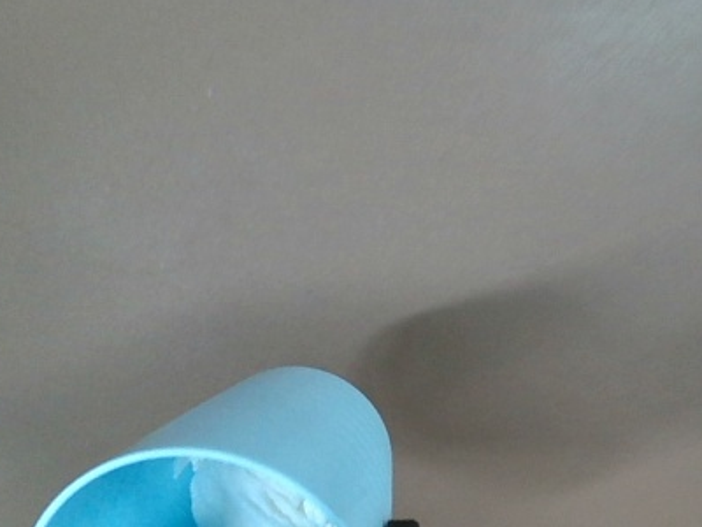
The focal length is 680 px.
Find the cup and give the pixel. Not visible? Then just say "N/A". (278, 415)
